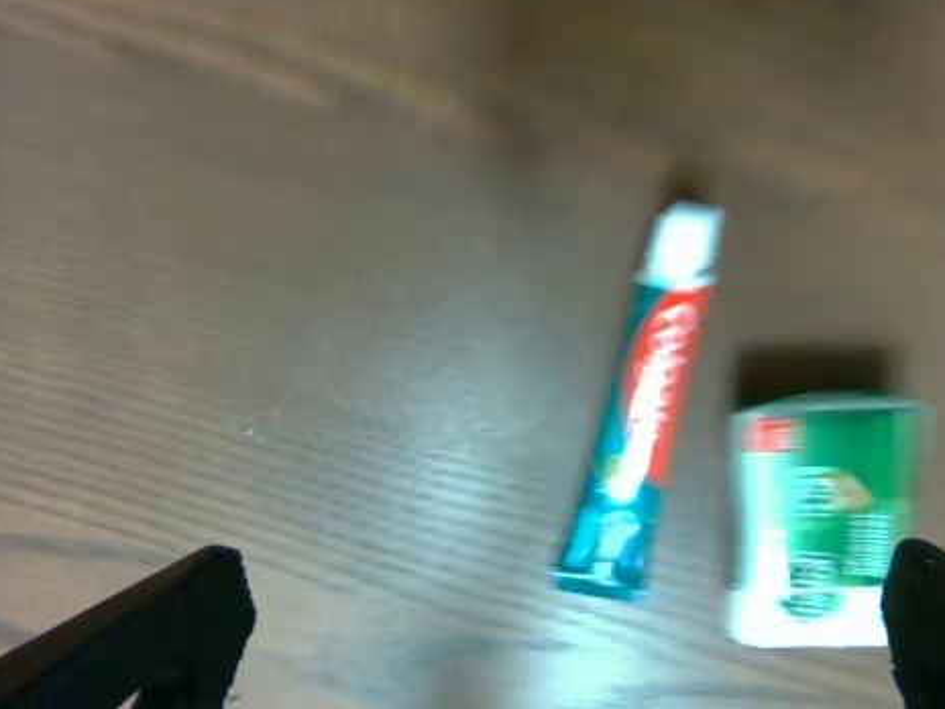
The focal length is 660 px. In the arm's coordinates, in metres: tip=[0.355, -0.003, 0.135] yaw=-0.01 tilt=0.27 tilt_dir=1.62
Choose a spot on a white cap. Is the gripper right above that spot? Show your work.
White cap: at (679, 253)
Spot straight below the gripper: (554, 364)
Gap right in the image: about 0.039 m
Gap up in the image: about 0.041 m
Image right, in the arm's axes = (cos(yaw), sin(yaw)) = (cos(-0.01), sin(-0.01)) = (1.000, -0.010)
Image up, in the arm's axes = (-sin(yaw), cos(yaw)) = (0.010, 1.000)
Move = gap right * image right + gap up * image up = 0.039 * (1.000, -0.010) + 0.041 * (0.010, 1.000) = (0.039, 0.041) m
Goal = tip + move = (0.355, -0.003) + (0.039, 0.041) = (0.394, 0.038) m
Length of the move = sqrt(0.039^2 + 0.041^2) = 0.057 m
Lined up (within 0.02 m)? 0.057 >= 0.02, so no
